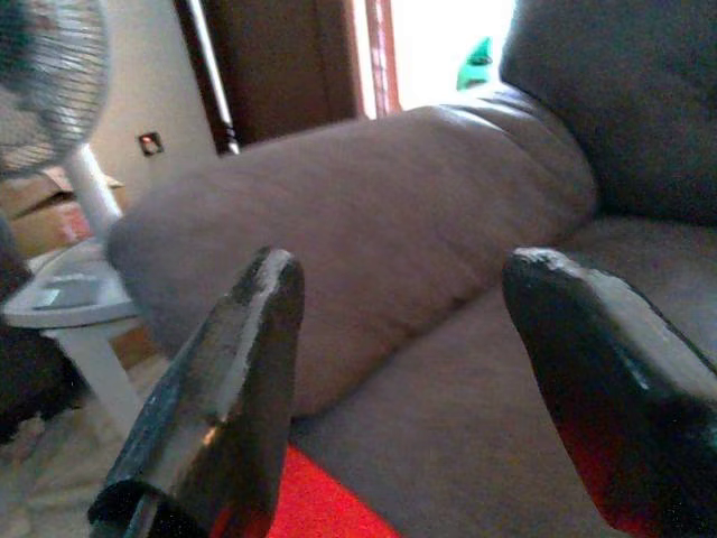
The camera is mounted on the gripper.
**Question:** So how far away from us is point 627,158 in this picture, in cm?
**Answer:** The depth is 55.7 cm.

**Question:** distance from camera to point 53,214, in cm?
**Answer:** Close to 92.8 cm.

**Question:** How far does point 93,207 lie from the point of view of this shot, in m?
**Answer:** Point 93,207 sits about 0.746 m away.

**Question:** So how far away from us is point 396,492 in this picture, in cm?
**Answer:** I'd say 30.0 cm.

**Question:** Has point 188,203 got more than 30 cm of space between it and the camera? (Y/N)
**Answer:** Y

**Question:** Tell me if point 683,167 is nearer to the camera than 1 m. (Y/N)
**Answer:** Y

